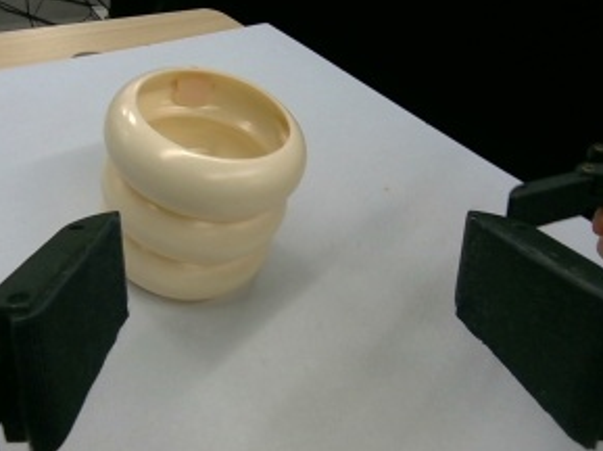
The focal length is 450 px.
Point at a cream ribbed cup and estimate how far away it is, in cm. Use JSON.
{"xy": [186, 241], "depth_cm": 22.0}
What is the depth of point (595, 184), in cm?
21.5
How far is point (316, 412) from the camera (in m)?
0.235
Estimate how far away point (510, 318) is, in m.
0.082
